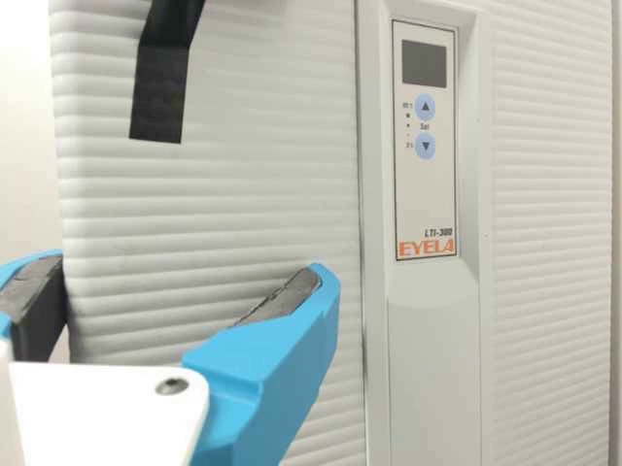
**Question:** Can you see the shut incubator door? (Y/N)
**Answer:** Y

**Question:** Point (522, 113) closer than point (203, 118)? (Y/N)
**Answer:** N

